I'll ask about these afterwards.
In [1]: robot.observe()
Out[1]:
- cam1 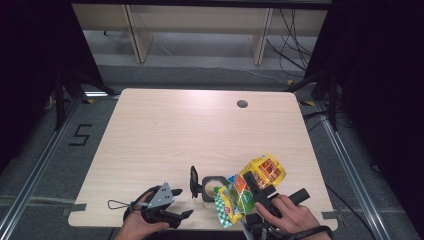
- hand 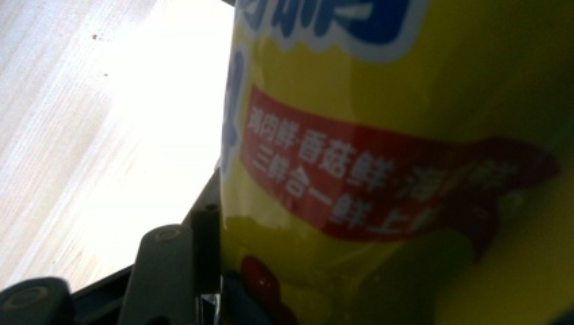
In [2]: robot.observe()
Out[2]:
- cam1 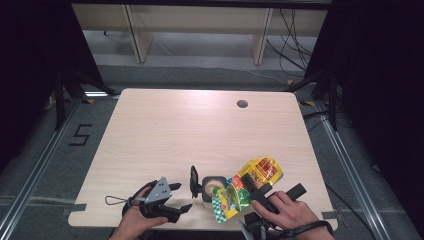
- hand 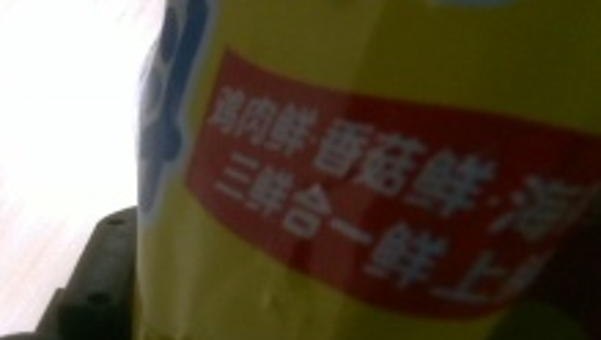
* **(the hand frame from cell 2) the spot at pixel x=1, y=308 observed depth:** 11.5 inches
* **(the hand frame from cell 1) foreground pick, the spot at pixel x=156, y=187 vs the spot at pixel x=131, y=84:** the spot at pixel x=131, y=84
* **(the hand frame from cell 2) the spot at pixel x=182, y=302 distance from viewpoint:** 2.5 inches
